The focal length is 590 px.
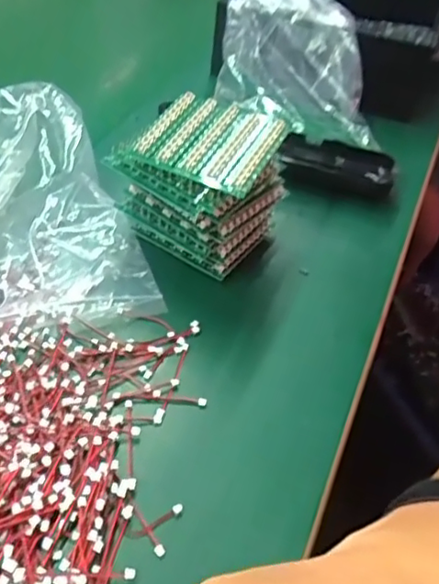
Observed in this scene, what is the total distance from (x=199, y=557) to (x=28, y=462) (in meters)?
0.104

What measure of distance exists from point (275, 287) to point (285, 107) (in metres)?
0.226

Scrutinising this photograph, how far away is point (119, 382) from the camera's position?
38.1 cm

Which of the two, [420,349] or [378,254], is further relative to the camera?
[420,349]

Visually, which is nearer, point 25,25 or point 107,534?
point 107,534

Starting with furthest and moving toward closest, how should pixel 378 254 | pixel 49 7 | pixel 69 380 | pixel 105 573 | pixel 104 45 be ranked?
pixel 104 45
pixel 49 7
pixel 378 254
pixel 69 380
pixel 105 573

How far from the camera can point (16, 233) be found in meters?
0.440

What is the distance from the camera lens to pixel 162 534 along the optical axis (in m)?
0.319

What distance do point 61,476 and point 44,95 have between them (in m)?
0.320

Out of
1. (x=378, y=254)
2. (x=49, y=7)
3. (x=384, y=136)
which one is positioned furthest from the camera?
(x=49, y=7)

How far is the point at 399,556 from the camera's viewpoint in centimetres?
21.7

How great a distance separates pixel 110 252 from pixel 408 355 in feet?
1.864

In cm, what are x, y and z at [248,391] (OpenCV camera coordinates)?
(1.8, 6.5, 39.1)

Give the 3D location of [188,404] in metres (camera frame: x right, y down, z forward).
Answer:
(-0.020, 0.070, 0.374)

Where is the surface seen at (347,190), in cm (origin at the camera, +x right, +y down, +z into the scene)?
(11.5, -9.2, 53.4)

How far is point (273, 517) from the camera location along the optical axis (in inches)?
13.54

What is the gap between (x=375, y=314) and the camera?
0.453 metres

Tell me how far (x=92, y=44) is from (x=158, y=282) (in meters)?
1.011

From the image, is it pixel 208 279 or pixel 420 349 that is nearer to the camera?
pixel 208 279

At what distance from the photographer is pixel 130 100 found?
1.427m

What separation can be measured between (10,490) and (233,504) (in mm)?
122

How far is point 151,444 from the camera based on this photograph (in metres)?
0.352

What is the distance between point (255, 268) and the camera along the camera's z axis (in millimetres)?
471
